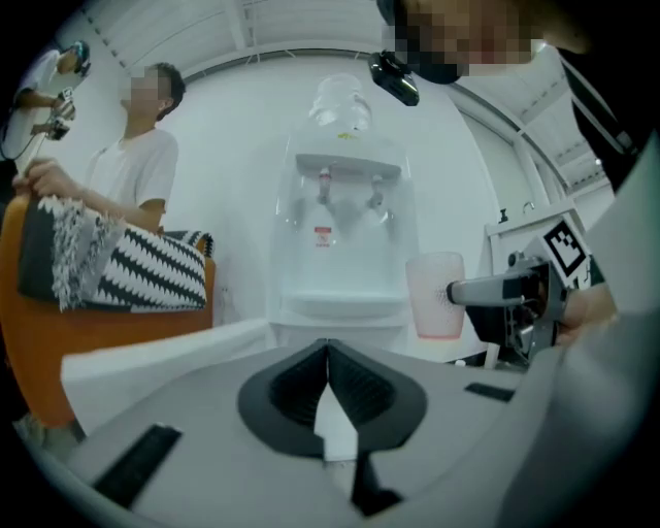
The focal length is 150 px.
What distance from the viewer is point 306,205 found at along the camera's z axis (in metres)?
0.280

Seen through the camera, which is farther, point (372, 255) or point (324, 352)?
point (372, 255)

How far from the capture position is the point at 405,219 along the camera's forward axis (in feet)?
0.978

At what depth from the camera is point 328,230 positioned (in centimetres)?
28.3

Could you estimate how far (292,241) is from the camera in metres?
0.274

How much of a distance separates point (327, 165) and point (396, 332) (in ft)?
1.255

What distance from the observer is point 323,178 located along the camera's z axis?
0.264 meters

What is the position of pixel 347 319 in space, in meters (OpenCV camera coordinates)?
(0.025, 0.095, 0.250)

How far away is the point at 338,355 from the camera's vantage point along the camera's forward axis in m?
0.087

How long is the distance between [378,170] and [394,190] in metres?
0.053

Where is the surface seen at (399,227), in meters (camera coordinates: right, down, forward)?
(0.137, -0.072, 0.297)

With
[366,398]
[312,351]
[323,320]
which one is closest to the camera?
[366,398]

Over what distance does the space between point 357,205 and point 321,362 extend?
0.271 m

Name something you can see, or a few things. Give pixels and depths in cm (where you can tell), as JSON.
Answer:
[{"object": "cup", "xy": [436, 294]}, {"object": "dispenser", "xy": [336, 237], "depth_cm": 28.4}]

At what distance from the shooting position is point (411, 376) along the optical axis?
0.053 meters

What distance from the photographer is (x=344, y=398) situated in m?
0.081

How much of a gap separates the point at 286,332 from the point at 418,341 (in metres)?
0.295

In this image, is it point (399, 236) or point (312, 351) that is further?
point (399, 236)
